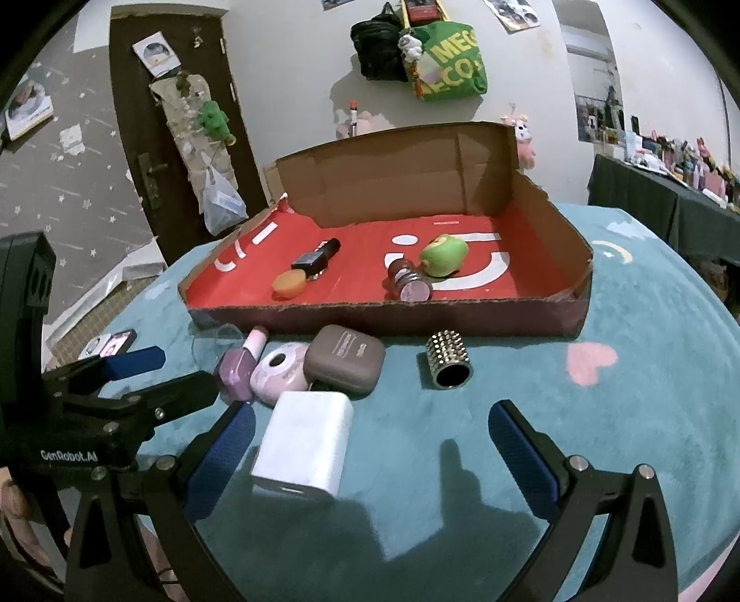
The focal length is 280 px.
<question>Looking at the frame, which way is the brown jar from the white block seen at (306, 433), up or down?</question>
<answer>up</answer>
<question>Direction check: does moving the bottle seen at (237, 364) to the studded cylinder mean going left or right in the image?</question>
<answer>right</answer>
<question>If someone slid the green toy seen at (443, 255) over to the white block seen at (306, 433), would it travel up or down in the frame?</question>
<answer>down</answer>
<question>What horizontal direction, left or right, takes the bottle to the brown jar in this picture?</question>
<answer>right</answer>
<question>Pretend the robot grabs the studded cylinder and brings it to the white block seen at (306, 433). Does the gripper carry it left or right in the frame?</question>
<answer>left</answer>
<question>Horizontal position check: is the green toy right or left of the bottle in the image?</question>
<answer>right</answer>
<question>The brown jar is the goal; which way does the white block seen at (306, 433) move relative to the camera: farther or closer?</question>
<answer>farther</answer>
